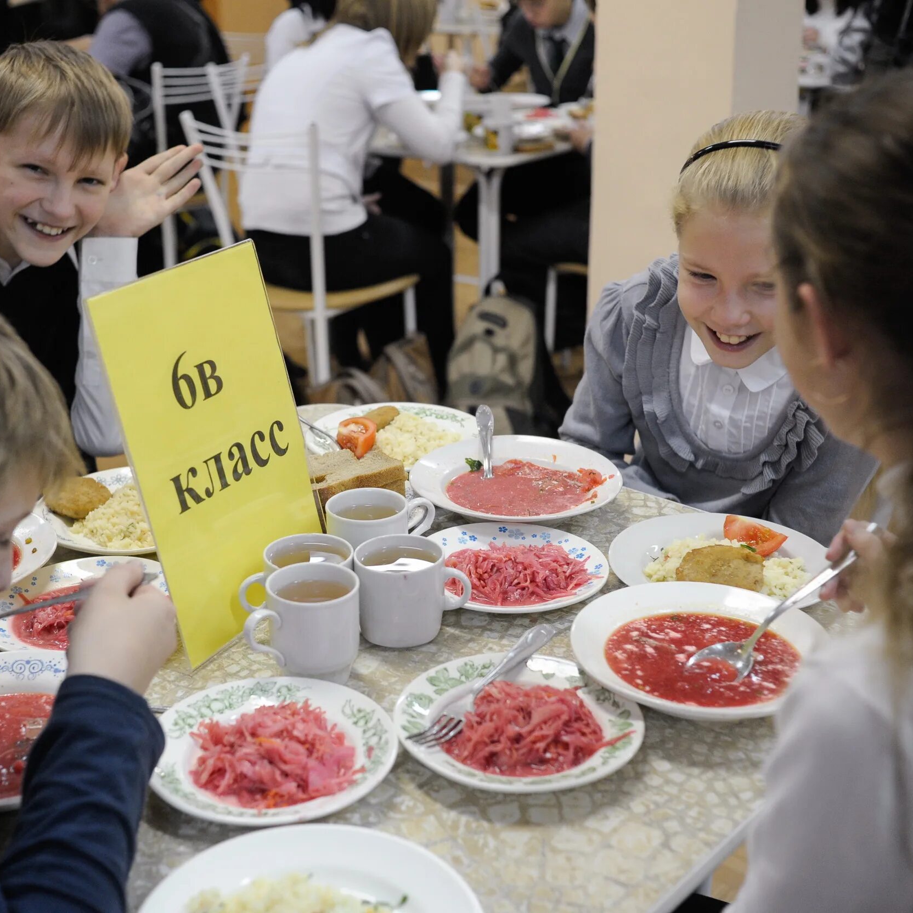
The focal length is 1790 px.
Along the viewing direction, how far away is the mashed potato seen at (282, 897)?
A) 0.67 m B) 0.38 m C) 1.21 m
C
i need the depth for the plate with green leaf pattern seen at (532, 675)
A) 2.30 m B) 1.46 m
B
Need to know how long the plate with green leaf pattern seen at (532, 675) is before moving on.
A) 0.12 m B) 0.08 m C) 0.19 m
C
From the image, estimate how long the bowl of red borscht seen at (676, 632) really is.
A) 0.44 m B) 0.05 m C) 0.10 m D) 0.21 m
D
Checking: how far is the white ceramic bowl seen at (323, 865) from my camera right now?
A) 1.24 m B) 0.48 m C) 2.00 m D) 0.77 m
A
How far off is the bowl of red borscht seen at (676, 632) from whoever took this picture?
A) 1.52 m B) 2.30 m
A
